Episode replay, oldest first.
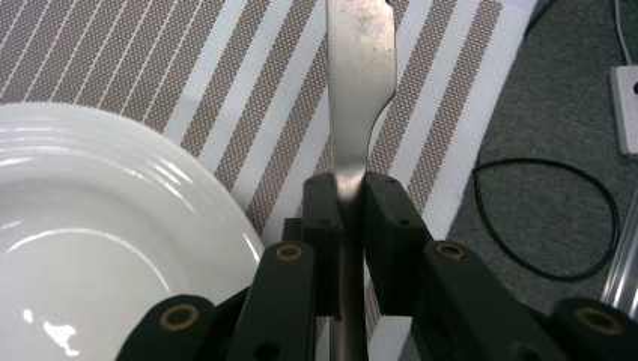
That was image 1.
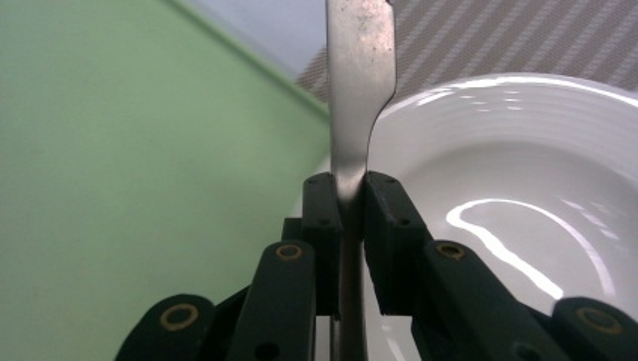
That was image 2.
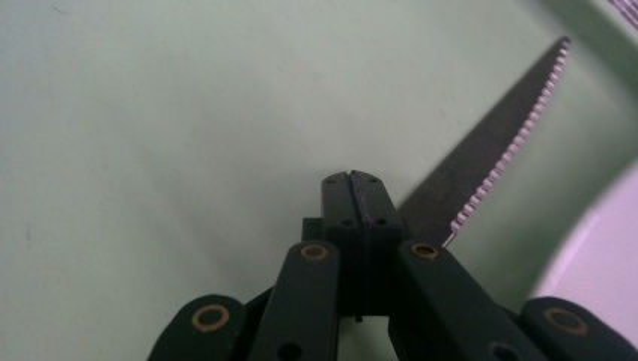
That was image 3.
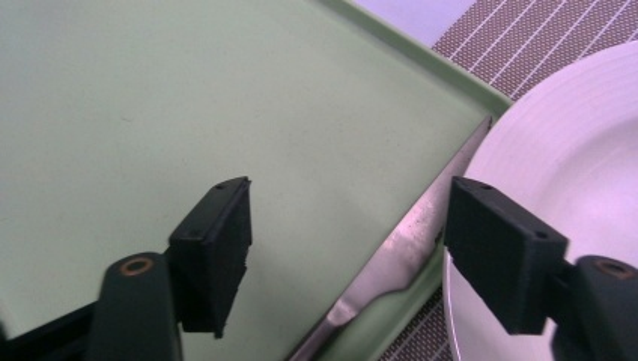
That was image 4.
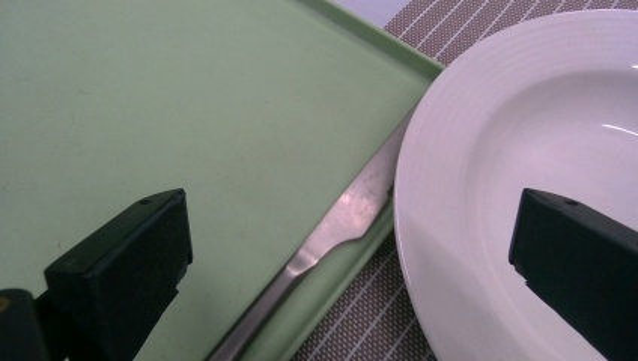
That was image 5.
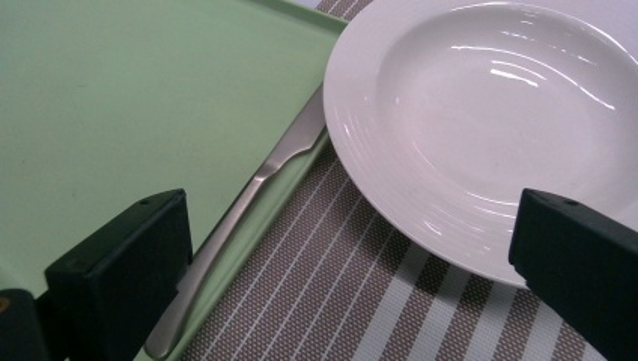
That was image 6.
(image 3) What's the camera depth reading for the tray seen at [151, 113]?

From the look of it, the tray seen at [151, 113] is 125 mm from the camera.

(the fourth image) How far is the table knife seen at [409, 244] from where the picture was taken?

The distance from the camera to the table knife seen at [409, 244] is 156 mm.

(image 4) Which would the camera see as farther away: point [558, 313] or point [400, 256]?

Given point [558, 313] and point [400, 256], the farther one from the lens is point [400, 256].

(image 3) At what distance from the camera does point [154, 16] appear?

The photo places point [154, 16] at a depth of 127 mm.

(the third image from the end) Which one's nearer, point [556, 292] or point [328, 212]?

When point [556, 292] and point [328, 212] are compared by distance to the camera, the closer is point [556, 292].

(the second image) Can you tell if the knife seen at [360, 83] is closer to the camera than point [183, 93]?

yep

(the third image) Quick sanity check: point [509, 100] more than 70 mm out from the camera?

yep

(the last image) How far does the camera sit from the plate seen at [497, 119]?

The z-distance from the camera to the plate seen at [497, 119] is 203 mm.

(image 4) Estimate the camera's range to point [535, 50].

The distance between the lens and point [535, 50] is 178 mm.

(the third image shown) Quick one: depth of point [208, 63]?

The range from the camera to point [208, 63] is 123 mm.

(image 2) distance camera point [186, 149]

Seen from the camera, point [186, 149] lies at a depth of 202 mm.

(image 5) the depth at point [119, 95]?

The distance between the lens and point [119, 95] is 197 mm.

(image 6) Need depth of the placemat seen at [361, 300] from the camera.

In camera coordinates, the placemat seen at [361, 300] has a depth of 169 mm.

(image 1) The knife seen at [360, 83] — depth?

The z-distance from the camera to the knife seen at [360, 83] is 98 mm.

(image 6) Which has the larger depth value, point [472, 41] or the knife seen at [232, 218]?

Of the pair point [472, 41] and the knife seen at [232, 218], the one farther out is point [472, 41].

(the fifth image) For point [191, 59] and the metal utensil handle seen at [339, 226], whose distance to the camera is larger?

Of point [191, 59] and the metal utensil handle seen at [339, 226], the camera is farther from point [191, 59].

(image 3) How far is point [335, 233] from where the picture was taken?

The camera sees point [335, 233] at a depth of 75 mm.

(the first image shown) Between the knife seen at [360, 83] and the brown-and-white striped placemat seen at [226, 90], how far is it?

The distance of the brown-and-white striped placemat seen at [226, 90] from the knife seen at [360, 83] is about 93 mm.

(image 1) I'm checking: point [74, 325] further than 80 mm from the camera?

yep

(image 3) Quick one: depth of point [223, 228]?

The camera sees point [223, 228] at a depth of 118 mm.

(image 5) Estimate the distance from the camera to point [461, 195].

Relative to the camera, point [461, 195] sits at a depth of 140 mm.

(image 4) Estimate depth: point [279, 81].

The distance between the lens and point [279, 81] is 194 mm.

